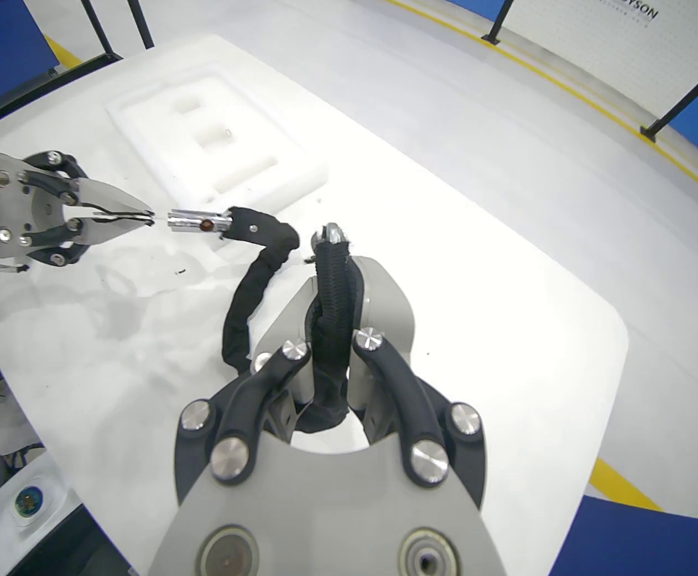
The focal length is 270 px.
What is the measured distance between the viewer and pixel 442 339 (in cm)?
33.1

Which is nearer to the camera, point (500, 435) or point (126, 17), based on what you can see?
point (500, 435)

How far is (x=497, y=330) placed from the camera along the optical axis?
345mm

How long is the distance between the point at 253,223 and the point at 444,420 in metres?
0.228

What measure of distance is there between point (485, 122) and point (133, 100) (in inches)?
67.29

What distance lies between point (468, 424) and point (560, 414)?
0.351m

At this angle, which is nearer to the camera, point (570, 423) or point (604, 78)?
point (570, 423)

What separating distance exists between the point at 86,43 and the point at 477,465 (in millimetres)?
2759

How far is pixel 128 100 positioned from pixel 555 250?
1508 millimetres

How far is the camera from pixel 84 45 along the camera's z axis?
4.640ft

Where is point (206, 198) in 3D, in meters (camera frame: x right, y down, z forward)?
(-0.180, -0.112, 0.321)

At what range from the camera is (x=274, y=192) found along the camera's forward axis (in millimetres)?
338

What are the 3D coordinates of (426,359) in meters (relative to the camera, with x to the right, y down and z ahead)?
(0.090, 0.084, 0.318)

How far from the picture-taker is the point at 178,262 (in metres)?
0.319

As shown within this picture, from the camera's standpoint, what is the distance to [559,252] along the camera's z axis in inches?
46.01

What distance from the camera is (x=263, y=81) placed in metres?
0.470

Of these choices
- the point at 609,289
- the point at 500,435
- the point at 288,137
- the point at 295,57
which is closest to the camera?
the point at 500,435

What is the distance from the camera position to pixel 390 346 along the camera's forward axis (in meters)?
0.083

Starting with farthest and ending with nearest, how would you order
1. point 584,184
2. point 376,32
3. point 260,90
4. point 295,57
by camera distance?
point 376,32 > point 295,57 > point 584,184 > point 260,90

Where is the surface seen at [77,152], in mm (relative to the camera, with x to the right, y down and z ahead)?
(-417, -206, 358)

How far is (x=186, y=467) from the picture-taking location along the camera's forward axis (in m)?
0.062

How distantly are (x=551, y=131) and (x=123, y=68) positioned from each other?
2042 mm

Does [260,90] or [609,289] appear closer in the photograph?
[260,90]
